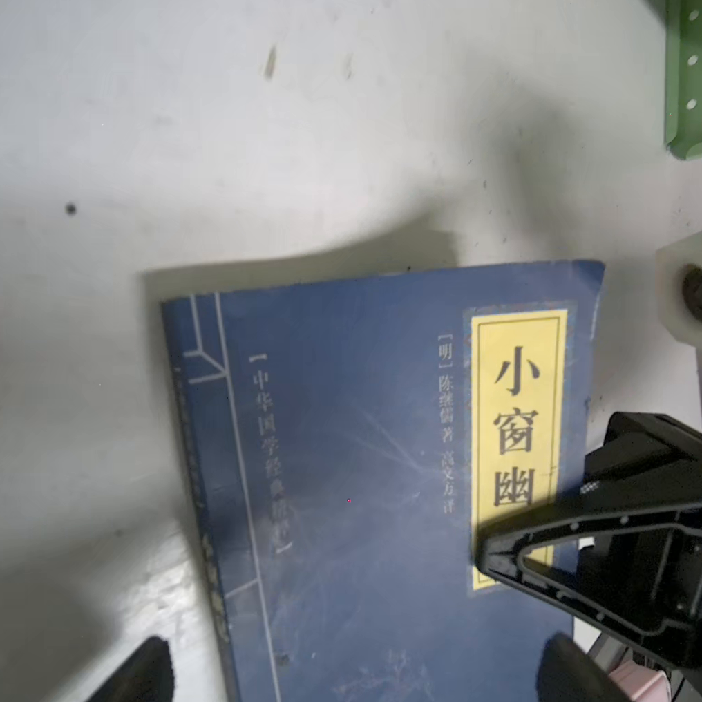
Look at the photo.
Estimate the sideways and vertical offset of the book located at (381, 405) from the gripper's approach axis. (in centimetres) right: 0.9 cm, then up: 2.6 cm
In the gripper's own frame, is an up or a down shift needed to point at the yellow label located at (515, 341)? up
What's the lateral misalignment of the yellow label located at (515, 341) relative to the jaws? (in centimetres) right: 5.1 cm
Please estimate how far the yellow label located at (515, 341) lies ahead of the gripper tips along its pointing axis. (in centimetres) 7.1 cm
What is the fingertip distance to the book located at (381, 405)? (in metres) 0.059 m
